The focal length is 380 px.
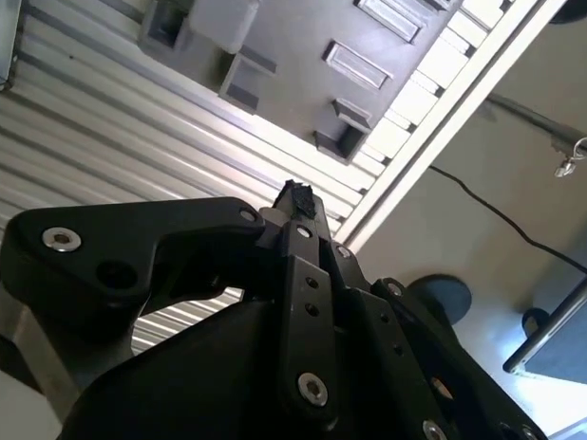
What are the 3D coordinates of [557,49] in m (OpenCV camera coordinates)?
(0.746, -0.483, 1.061)

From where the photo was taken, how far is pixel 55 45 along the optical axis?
1.029ft

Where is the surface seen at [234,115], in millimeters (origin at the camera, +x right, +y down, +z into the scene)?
(-56, -98, 349)

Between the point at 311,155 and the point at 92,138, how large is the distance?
21.2cm

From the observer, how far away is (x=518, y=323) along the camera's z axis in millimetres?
1687

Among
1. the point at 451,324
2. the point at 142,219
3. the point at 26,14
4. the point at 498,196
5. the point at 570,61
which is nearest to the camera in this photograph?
the point at 142,219

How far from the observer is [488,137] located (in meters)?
1.196

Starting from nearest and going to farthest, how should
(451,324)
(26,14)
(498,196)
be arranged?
(26,14) < (498,196) < (451,324)

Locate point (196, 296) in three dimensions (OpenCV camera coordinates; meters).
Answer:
(-0.026, 0.020, 0.099)

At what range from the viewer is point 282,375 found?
6.2 centimetres

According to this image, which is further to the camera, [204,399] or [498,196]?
[498,196]

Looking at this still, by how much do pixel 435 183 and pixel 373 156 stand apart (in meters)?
0.983

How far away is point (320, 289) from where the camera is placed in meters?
0.091

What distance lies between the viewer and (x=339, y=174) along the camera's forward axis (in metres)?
0.385

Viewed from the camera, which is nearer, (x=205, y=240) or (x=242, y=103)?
(x=205, y=240)

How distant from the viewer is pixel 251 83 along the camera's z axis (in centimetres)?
32.7

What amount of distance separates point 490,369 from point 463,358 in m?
2.116

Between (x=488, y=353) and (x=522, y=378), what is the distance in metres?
0.323

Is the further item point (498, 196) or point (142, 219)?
point (498, 196)

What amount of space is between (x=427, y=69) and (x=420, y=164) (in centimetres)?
9.2

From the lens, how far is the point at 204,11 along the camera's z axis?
0.178m

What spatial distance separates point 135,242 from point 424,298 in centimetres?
158.9

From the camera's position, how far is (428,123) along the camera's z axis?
1.176 ft
